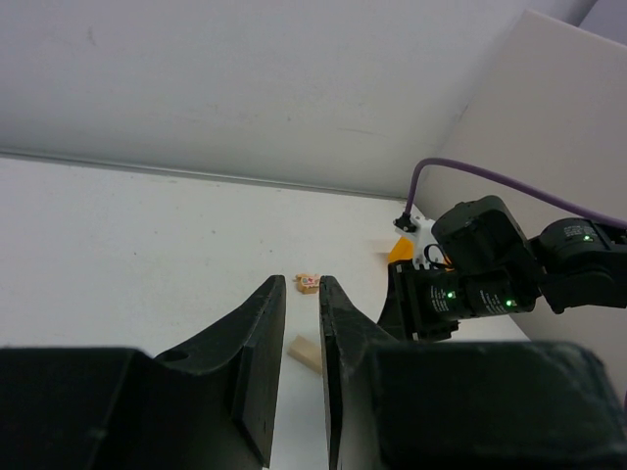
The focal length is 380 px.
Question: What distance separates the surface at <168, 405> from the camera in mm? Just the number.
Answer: 46

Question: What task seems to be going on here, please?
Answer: Robot arms seem to be handling small objects on a white surface, perhaps picking them up.

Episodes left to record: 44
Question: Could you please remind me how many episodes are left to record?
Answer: There are 44 episodes left to record.

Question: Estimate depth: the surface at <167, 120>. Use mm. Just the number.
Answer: 728

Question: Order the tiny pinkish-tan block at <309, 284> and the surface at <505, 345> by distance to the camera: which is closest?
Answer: surface at <505, 345>

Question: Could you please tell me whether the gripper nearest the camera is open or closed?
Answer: Open, with a gap between the fingers

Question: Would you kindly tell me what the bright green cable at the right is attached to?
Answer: The cable at the right is actually purple rather than green, and it runs to the end of the black robot arm there.

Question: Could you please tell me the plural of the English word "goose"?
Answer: Geese

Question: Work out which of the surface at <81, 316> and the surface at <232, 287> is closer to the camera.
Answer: surface at <81, 316>

